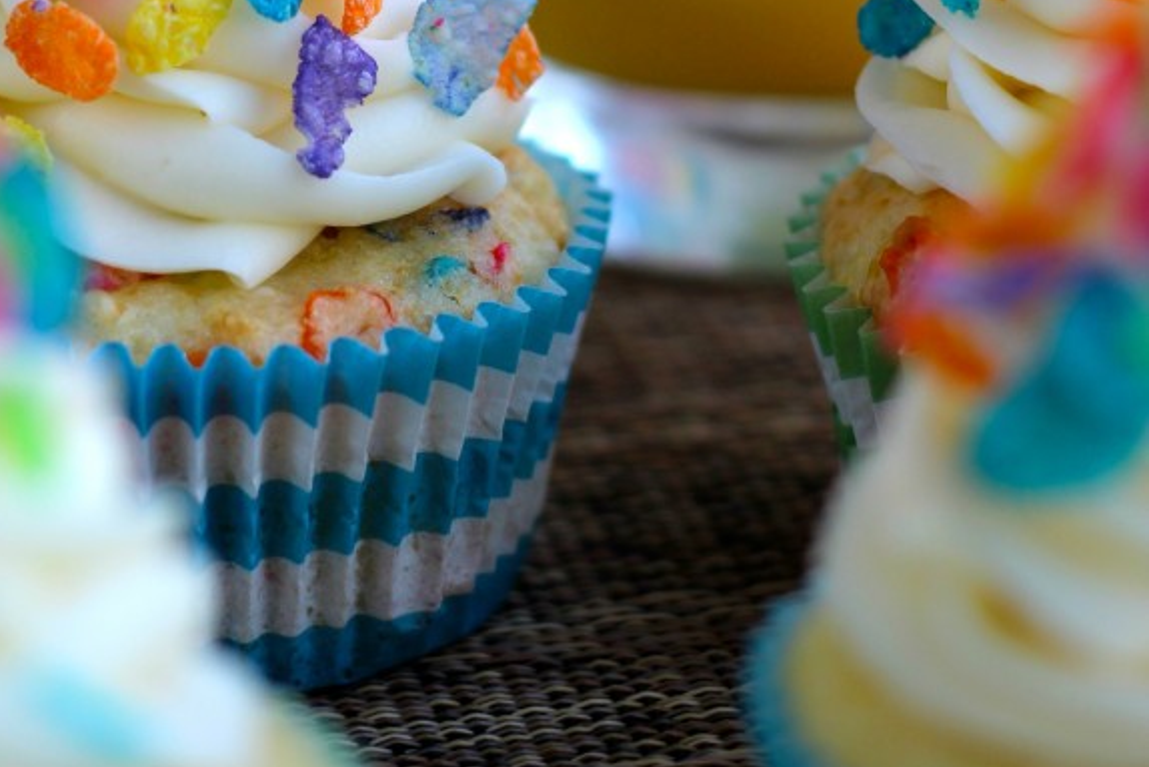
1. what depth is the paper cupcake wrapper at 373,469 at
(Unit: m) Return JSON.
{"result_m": 0.403}
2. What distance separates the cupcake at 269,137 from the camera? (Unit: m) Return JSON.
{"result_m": 0.400}
